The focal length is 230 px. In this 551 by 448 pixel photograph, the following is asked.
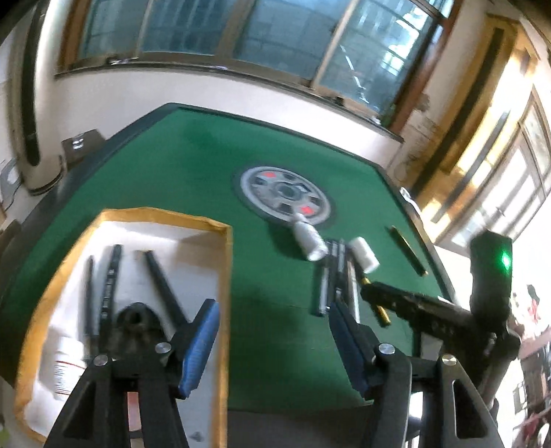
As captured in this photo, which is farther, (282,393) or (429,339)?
(429,339)

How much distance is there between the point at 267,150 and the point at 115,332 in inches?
21.68

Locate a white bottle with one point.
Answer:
[66, 366]

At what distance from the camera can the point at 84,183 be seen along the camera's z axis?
0.299 m

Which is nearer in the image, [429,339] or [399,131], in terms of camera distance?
[429,339]

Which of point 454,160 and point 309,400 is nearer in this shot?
point 309,400

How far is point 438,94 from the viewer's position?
1.152 metres

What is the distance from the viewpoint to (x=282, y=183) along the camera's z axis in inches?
19.25

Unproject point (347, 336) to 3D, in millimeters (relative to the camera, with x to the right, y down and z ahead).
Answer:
(30, 45, 80)

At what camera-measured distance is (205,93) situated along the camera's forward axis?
119.0cm

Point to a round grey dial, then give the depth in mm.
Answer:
(285, 195), 456 mm

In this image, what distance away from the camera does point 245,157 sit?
1.727 feet

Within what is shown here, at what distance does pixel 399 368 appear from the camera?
57 mm

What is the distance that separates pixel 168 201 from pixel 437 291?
1.897 ft

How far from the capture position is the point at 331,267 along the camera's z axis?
0.335 m

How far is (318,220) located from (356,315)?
0.202 m

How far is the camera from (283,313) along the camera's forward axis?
0.853ft

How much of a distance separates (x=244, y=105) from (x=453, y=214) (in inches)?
69.88

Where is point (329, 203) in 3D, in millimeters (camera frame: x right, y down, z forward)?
(119, -45, 491)

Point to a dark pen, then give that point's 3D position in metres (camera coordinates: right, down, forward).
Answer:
(408, 250), at (0.313, 0.056, 0.462)
